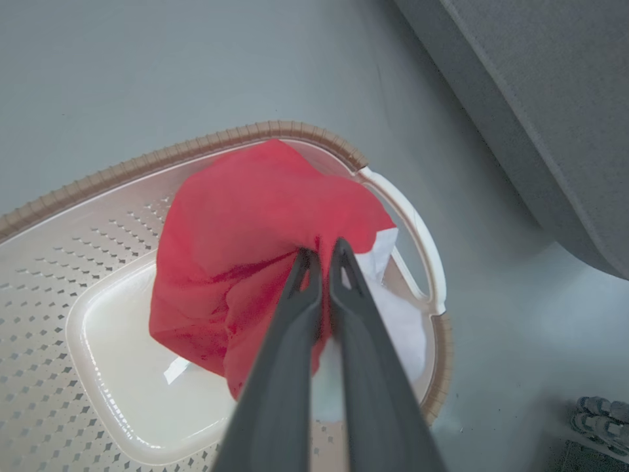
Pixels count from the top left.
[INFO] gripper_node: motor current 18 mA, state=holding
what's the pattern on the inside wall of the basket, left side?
rows of small holes
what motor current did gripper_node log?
It logged a motor current of 18 mA.
Estimate how far the cream basket @ x=7, y=301 lies from the spot at pixel x=601, y=438 in the physical scene. (in millimetres)
approximately 565mm
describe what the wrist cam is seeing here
The gripper is over a cream plastic basket with red and white cloth in it, and there's a dark grey object at the upper right.
Quick one: depth of the cream basket @ x=7, y=301, in millimetres?
approximately 223mm
